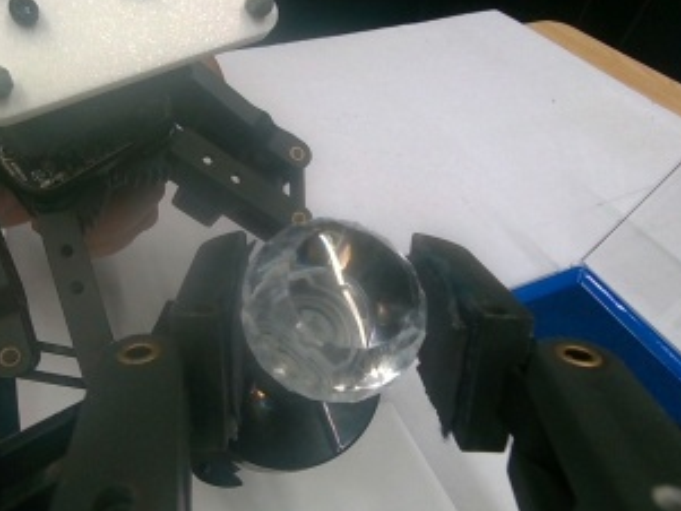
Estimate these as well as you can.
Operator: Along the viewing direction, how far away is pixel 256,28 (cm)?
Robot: 9.3
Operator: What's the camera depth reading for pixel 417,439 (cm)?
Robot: 20.7
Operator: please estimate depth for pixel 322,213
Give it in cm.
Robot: 29.4
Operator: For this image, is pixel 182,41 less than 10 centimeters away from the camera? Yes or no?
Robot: Yes.
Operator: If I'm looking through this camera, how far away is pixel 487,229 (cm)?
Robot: 30.3
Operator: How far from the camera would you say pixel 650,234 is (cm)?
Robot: 31.7
